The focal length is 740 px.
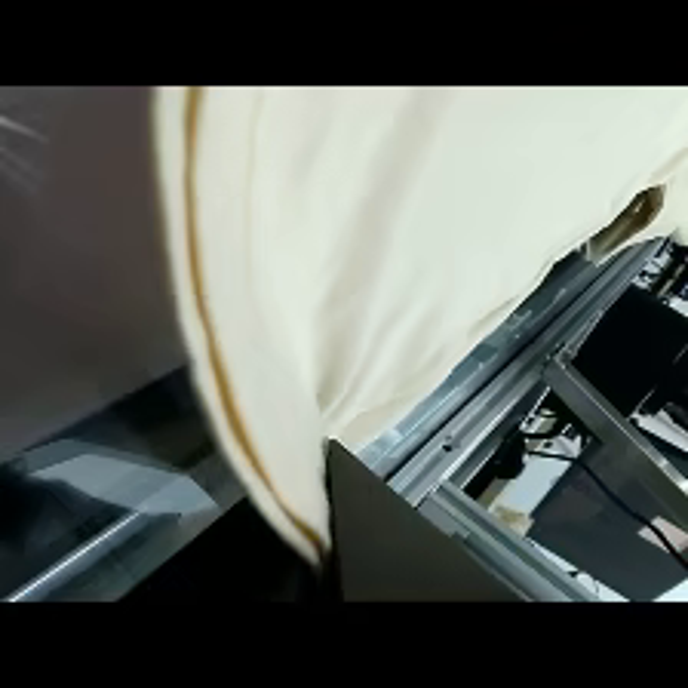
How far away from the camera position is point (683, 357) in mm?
628

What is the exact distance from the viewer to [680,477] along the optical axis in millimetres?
467

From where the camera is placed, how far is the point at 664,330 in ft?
2.085

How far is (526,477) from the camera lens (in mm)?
732

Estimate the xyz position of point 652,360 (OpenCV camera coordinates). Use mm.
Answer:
(288, 4, 639)

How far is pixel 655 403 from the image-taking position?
0.645 metres

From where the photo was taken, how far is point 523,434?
670 mm

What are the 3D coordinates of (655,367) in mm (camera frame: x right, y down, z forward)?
(290, 10, 638)

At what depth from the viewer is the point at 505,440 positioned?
0.652m

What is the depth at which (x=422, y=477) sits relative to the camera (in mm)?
424

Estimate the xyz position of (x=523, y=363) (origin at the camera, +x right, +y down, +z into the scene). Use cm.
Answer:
(13.2, 0.5, 48.0)

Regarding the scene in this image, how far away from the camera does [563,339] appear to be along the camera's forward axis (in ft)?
1.689
